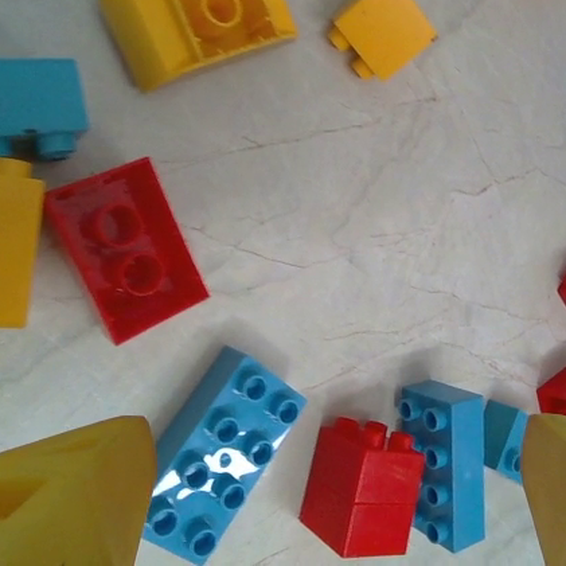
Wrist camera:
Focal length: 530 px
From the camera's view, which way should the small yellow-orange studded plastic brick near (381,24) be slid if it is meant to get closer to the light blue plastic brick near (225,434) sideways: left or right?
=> left
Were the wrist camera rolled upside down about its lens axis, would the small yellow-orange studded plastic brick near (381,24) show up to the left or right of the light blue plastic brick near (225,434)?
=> left
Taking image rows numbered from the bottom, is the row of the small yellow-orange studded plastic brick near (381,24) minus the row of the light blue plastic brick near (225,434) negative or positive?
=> positive
